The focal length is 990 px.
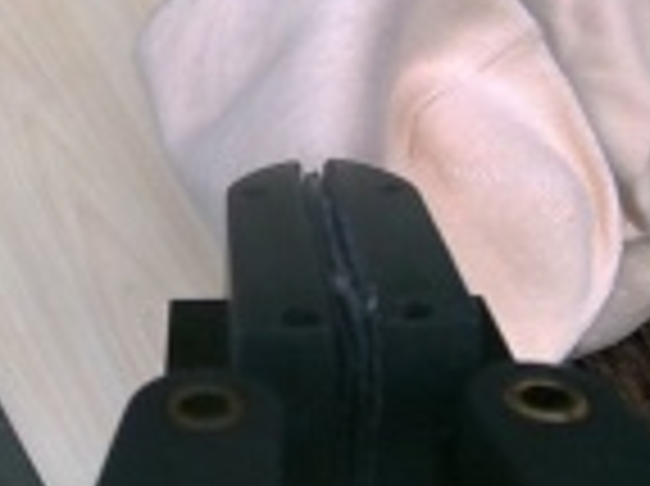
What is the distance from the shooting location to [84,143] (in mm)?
394

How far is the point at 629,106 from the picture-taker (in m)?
0.314

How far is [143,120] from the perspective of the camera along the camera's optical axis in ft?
1.284

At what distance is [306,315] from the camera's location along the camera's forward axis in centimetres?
8.5

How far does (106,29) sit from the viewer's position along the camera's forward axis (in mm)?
392

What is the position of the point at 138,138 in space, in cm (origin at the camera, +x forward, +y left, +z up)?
(39.2, 7.6, 4.2)

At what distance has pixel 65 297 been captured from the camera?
0.397 m

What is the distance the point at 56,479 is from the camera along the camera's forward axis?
40.0 centimetres

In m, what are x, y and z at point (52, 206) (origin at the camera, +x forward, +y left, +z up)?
(0.396, 0.112, 0.015)

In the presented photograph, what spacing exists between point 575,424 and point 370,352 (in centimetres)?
1.9

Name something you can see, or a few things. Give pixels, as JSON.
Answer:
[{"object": "pink cloth", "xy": [379, 97]}]

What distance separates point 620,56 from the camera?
318mm
